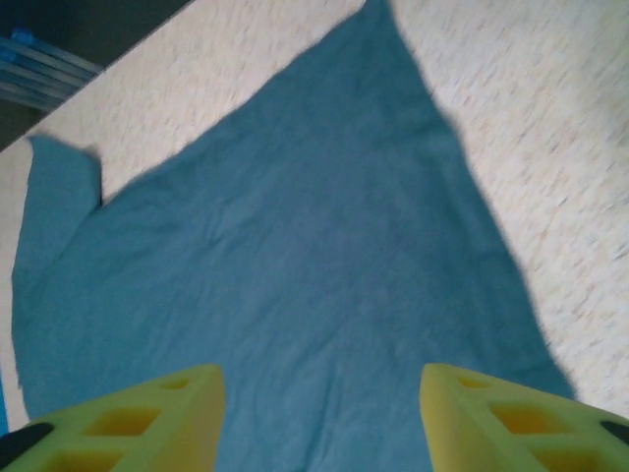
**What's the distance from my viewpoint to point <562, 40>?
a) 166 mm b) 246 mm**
b

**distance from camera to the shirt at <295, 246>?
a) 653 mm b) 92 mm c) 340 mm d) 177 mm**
c

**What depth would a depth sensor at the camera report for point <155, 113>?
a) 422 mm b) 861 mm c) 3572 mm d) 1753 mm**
a

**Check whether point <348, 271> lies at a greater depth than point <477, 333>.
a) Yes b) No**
a

